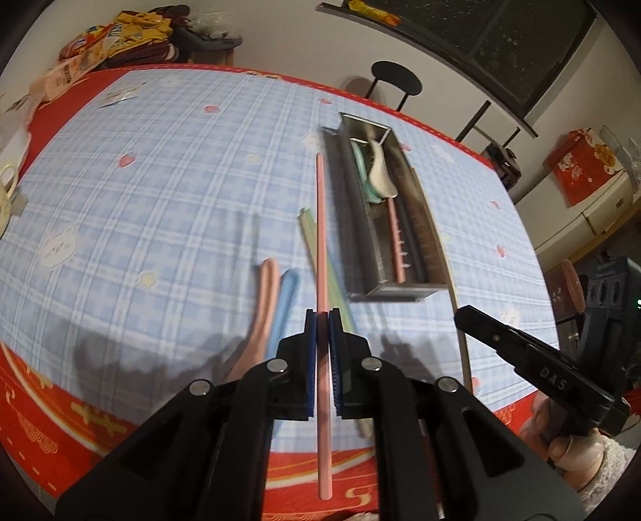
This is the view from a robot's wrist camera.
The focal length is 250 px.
which nearer the pink spoon at x=263, y=305 vs the steel utensil tray at x=435, y=257 = the pink spoon
extra camera distance the blue plaid tablecloth at x=168, y=192 compared to the pink chopstick at x=321, y=225 = 7.0 centimeters
estimated depth of the blue spoon at x=285, y=297 = 21.1 centimeters
depth offset the point at x=275, y=123 relative to the point at x=216, y=335 = 15.6 centimeters
the point at x=337, y=162 distance from lens = 32.7 centimeters
the pink spoon at x=263, y=305–the blue plaid tablecloth at x=168, y=192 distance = 16.0 centimeters
more remote of the point at x=358, y=294 and the point at x=189, y=410 = the point at x=358, y=294
range to the point at x=191, y=349 = 16.5 centimeters
